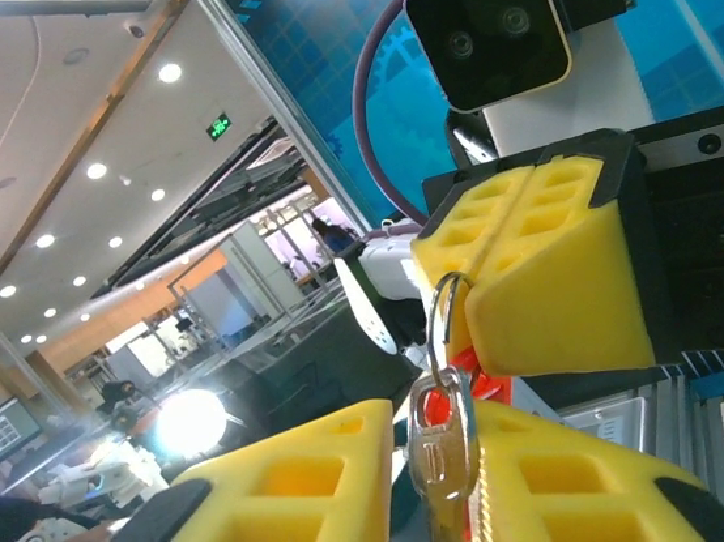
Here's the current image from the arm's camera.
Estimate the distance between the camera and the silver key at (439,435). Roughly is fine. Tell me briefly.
Estimated at 8 centimeters.
